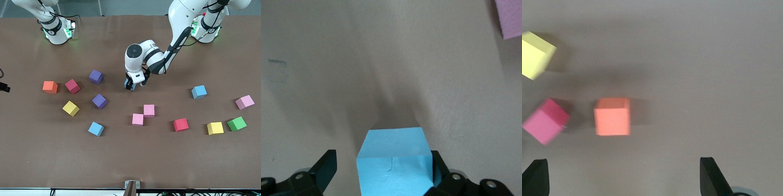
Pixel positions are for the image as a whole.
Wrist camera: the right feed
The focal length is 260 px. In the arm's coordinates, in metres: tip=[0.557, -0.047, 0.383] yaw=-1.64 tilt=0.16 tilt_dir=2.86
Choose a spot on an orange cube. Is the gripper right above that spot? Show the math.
Orange cube: pixel (612, 116)
Going straight down, the gripper lands at: (640, 47)
Error right in the picture ≈ -0.057 m
Error up in the picture ≈ -0.130 m
Picture right, in the arm's axes = (cos(yaw), sin(yaw)) = (cos(-1.64), sin(-1.64)) = (-0.069, -0.998)
Picture up, in the arm's axes = (-sin(yaw), cos(yaw)) = (0.998, -0.069)
Move = error right · picture right + error up · picture up = -0.057 · (-0.069, -0.998) + (-0.130) · (0.998, -0.069) = (-0.126, 0.066) m
Target = tip + move = (0.557, -0.047) + (-0.126, 0.066) = (0.431, 0.019) m
Distance to move = √((-0.126)² + 0.066²) = 0.142 m
Lined up (within 0.02 m)? 0.142 ≥ 0.02, so no
